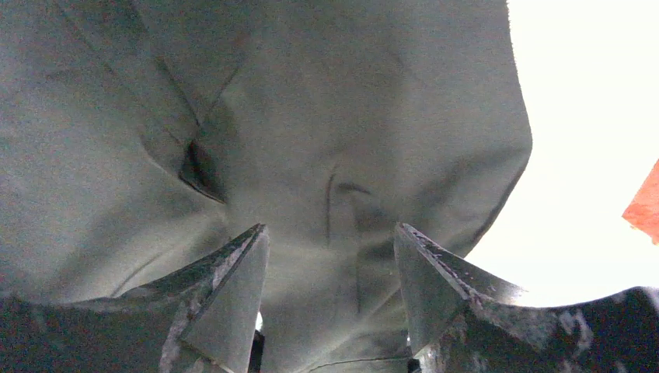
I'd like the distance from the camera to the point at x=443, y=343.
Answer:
Approx. 3.4 in.
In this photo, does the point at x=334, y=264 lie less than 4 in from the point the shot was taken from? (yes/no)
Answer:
No.
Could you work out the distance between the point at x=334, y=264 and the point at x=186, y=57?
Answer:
Approx. 5.3 in.
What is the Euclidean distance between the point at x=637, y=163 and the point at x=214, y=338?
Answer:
Approx. 10.5 in.
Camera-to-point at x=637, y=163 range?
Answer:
Approx. 8.4 in.
